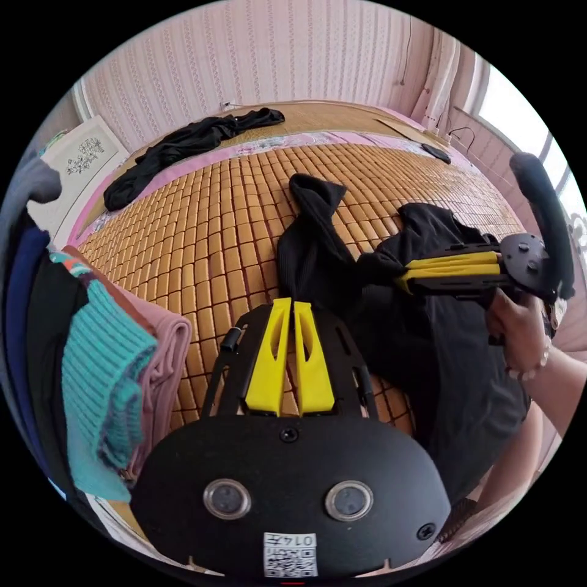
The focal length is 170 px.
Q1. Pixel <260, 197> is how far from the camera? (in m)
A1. It's 0.318 metres away.

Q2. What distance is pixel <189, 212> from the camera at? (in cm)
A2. Somewhere near 31.0 centimetres.

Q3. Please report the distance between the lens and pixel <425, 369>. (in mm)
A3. About 190 millimetres.

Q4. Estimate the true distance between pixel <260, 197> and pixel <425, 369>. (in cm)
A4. I'd say 42.3 centimetres.

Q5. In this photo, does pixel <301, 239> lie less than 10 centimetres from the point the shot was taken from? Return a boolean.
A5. false

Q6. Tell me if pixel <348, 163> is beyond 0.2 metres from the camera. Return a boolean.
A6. true

